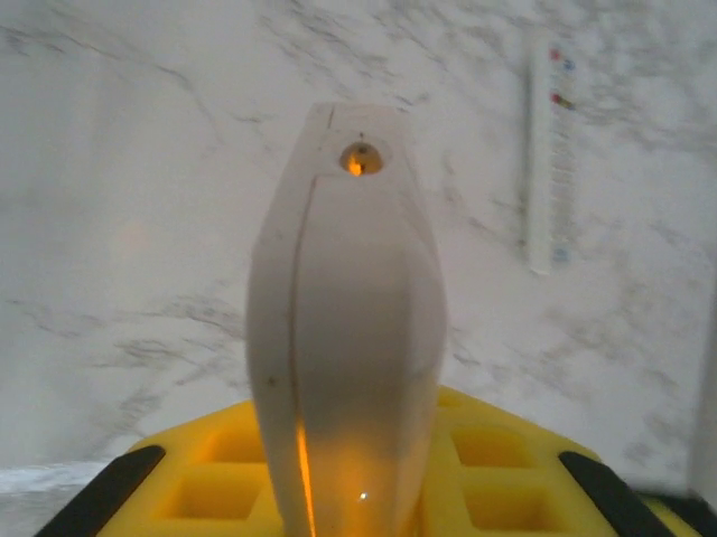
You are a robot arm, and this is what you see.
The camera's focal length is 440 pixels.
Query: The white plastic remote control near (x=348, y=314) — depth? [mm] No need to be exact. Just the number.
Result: 51
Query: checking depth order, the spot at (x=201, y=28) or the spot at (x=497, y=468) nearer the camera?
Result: spot at (x=497, y=468)
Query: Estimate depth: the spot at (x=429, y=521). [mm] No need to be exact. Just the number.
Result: 50
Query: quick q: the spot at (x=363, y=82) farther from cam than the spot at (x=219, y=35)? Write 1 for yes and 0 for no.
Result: 1
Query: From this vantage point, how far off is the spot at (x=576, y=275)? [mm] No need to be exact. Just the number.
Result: 414
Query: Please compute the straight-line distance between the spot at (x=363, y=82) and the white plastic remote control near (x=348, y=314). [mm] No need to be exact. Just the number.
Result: 256
